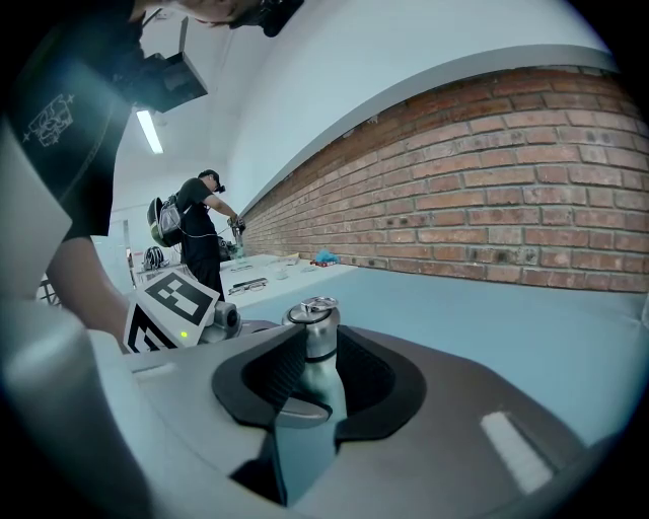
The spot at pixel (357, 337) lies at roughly 87 millimeters from the camera.
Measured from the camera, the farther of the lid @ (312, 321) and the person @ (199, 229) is the person.
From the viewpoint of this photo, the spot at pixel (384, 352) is 71 millimeters away.
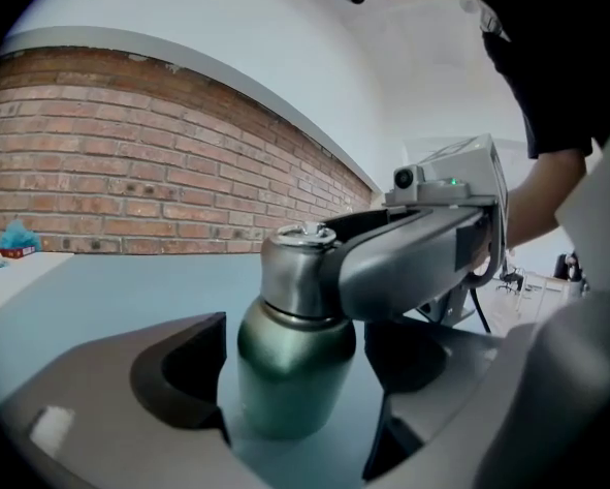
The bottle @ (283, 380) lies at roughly 76 millimeters from the camera.
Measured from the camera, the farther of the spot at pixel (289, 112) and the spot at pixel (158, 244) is the spot at pixel (289, 112).
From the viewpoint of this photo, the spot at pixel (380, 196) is 1603 millimeters away.
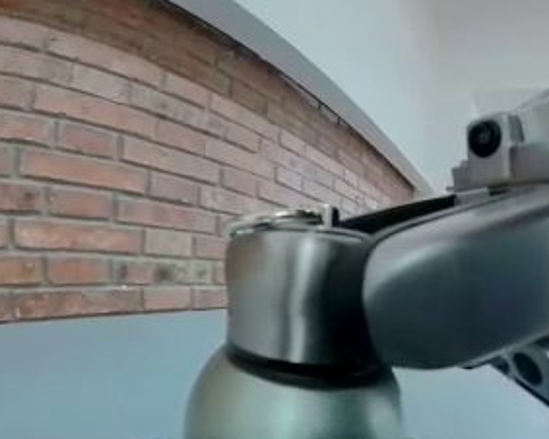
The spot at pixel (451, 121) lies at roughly 1628 millimeters from the camera.
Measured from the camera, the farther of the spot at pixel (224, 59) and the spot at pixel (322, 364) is the spot at pixel (224, 59).
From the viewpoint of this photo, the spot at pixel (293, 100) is 925 millimeters away.
